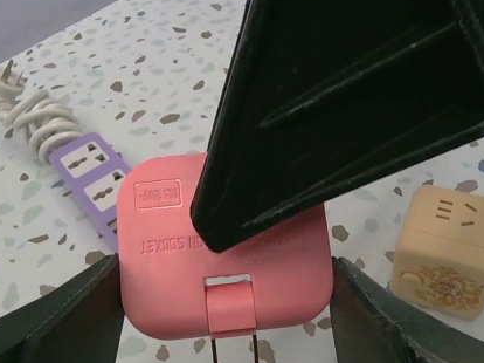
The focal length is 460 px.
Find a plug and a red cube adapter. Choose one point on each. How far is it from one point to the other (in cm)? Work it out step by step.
Plug: at (451, 240), depth: about 26.1 cm
Red cube adapter: at (184, 290), depth: about 13.5 cm
Gap in the image plane: about 13.5 cm
Depth gap = 26.1 - 13.5 = 12.6 cm
Distance = sqrt(gap in the image plane^2 + depth gap^2) = sqrt(13.5^2 + 12.6^2) = 18.5 cm
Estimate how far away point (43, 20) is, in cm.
66.0
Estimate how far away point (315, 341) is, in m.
0.289
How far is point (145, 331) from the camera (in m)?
0.135
